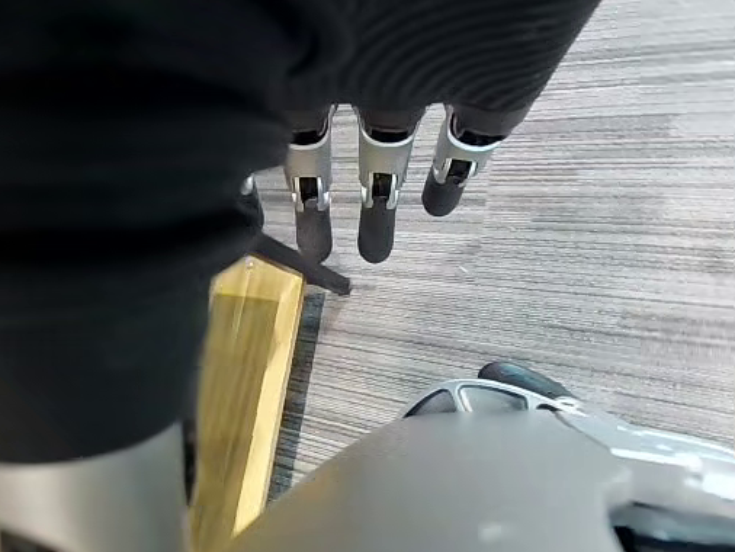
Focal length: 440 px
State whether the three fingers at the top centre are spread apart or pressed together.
Spread apart
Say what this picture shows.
A close view of robotic hands with dark-tipped metal fingers, with a shiny yellow object near them, above a grey streaked floor.
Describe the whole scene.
A robot's black-covered arm and hand fill the upper left, with silver, dark-tipped fingers pointing down. A long, glossy yellow object lies beside the arm, and a silver and grey mechanical part fills the bottom. Behind them is a grey surface with fine streaks, brightly lit on the right.
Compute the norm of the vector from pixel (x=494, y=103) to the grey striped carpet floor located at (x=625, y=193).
21in.
